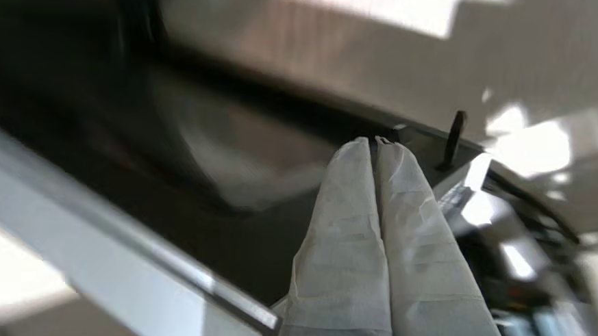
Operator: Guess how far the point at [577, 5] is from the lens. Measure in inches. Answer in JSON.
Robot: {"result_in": 11.3}
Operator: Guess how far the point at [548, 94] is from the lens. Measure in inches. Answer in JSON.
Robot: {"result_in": 12.1}
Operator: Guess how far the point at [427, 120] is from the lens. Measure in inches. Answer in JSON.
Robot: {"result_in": 14.1}
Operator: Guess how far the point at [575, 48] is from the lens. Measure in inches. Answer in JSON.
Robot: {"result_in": 11.5}
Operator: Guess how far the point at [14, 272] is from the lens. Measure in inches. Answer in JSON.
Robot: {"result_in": 28.9}
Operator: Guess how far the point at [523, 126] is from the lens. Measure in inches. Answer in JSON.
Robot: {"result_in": 12.6}
